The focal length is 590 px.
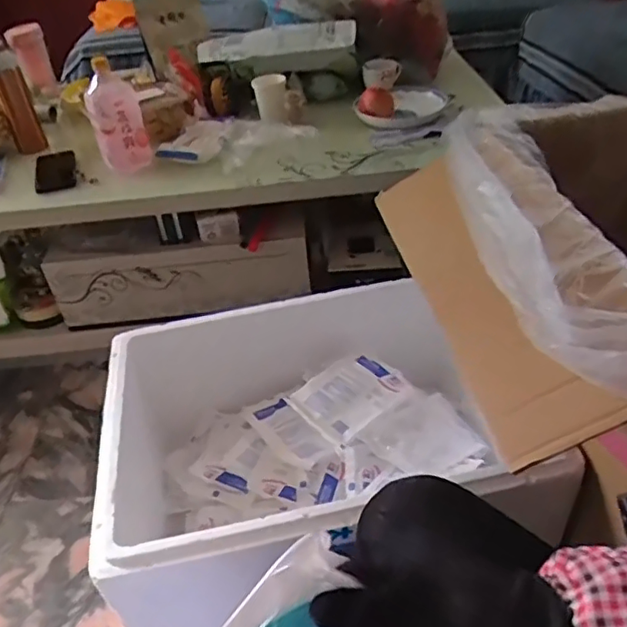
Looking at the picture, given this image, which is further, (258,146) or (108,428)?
(258,146)

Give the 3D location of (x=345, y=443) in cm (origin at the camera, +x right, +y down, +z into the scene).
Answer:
(4.8, 19.3, 87.4)

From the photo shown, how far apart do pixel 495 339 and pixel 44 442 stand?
36.31 inches

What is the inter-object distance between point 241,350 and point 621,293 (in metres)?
0.616

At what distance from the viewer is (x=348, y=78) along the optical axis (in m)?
1.301

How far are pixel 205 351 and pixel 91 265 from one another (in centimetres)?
34.0

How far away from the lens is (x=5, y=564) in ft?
3.233

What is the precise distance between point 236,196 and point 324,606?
892 millimetres

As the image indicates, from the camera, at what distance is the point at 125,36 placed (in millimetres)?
1908

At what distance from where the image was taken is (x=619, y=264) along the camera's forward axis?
1.930 ft

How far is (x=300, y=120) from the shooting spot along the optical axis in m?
1.206

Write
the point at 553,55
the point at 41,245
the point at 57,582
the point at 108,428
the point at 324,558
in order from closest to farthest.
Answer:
the point at 324,558
the point at 108,428
the point at 57,582
the point at 41,245
the point at 553,55

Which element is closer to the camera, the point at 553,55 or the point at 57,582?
the point at 57,582

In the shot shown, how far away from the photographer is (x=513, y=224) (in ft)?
2.121

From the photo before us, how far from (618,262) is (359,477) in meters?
0.459

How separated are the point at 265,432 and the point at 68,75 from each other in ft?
5.298

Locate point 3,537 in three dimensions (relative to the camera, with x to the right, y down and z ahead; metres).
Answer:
(-0.543, 0.392, 1.027)

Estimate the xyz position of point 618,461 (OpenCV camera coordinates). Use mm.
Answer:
(341, 165, 659)

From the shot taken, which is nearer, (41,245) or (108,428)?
(108,428)

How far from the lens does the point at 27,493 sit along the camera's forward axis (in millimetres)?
1079

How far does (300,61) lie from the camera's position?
1256 mm

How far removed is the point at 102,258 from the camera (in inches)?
45.96

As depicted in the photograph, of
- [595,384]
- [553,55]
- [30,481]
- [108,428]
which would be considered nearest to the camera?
[595,384]
